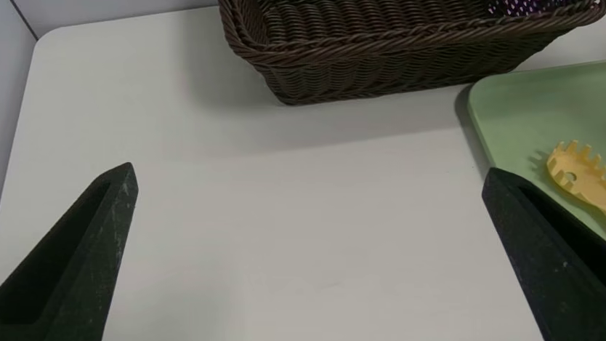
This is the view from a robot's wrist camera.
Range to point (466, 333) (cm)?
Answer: 32.9 centimeters
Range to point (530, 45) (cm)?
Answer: 39.8 centimeters
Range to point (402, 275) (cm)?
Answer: 35.4 centimeters
